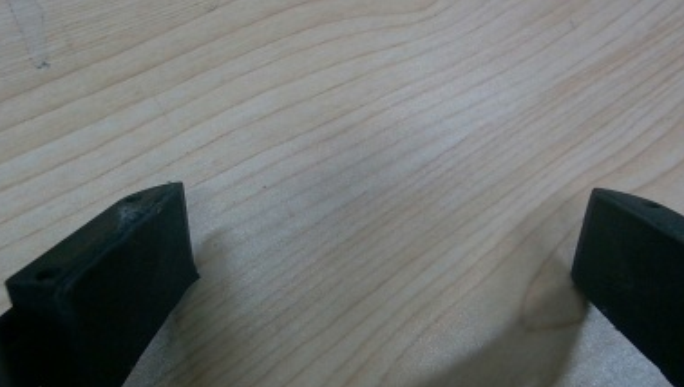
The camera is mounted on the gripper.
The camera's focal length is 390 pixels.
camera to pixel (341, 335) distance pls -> 9.1cm
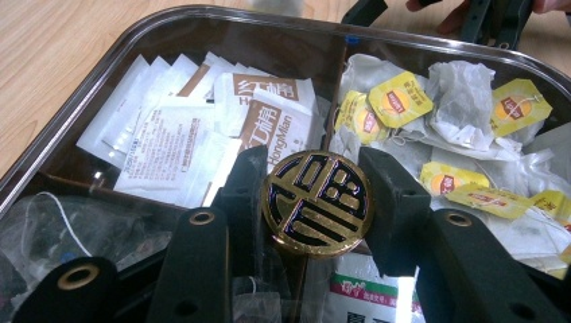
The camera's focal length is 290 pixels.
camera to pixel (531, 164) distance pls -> 15.2cm
